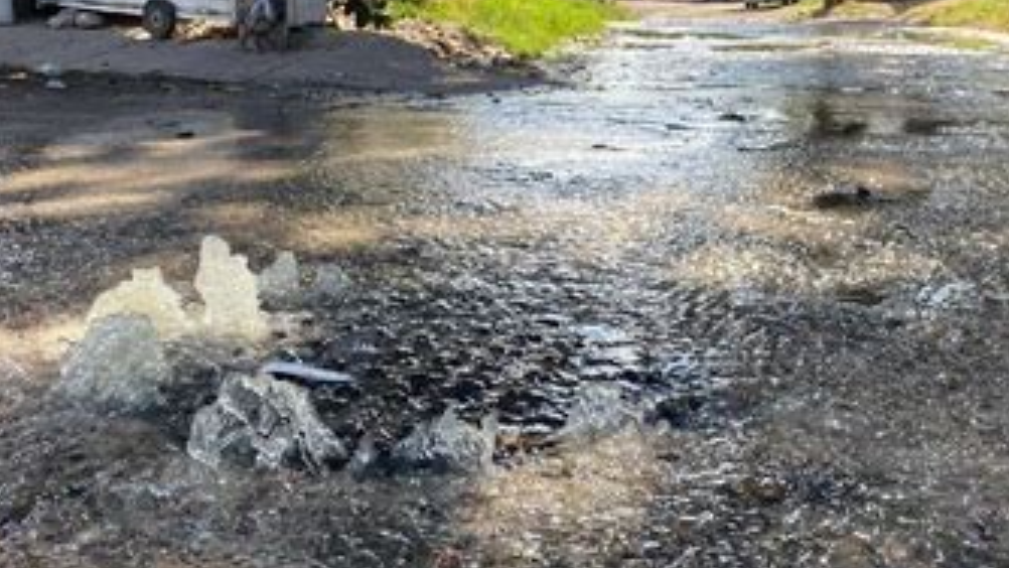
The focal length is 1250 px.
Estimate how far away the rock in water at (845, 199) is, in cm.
426.6
